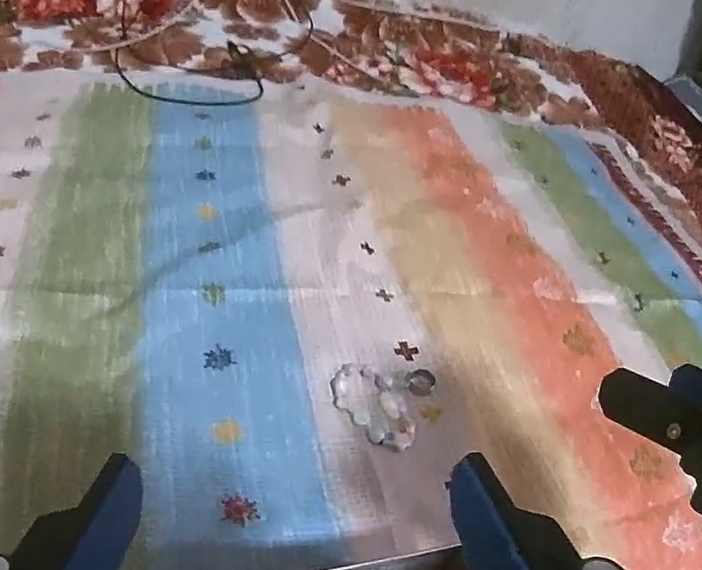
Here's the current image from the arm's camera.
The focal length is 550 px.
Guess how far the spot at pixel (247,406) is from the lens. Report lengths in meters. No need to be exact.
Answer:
0.35 meters
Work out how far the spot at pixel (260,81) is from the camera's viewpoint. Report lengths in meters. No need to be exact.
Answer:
0.74 meters
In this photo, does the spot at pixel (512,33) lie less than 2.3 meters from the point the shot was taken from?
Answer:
yes
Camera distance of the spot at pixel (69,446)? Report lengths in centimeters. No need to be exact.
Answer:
29 centimeters
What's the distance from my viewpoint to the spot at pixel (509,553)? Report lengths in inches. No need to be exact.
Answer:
3 inches
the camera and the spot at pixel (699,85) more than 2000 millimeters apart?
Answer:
no
